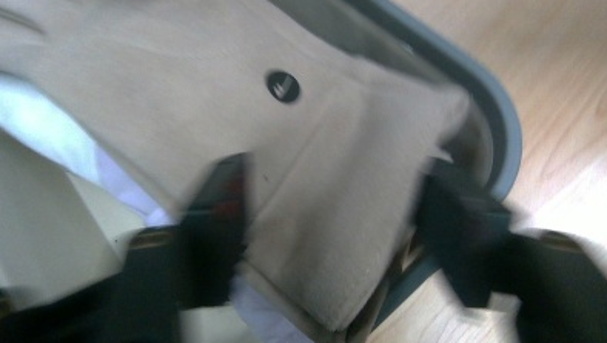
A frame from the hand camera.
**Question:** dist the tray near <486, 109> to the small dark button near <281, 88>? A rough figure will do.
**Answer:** 7 cm

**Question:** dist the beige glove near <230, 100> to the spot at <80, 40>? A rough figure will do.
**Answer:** 6 cm

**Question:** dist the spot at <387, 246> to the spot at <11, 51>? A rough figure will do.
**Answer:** 16 cm

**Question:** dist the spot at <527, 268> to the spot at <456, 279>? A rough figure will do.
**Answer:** 2 cm

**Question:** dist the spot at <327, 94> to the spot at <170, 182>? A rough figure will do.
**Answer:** 6 cm

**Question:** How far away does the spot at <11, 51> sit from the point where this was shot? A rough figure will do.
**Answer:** 13 cm

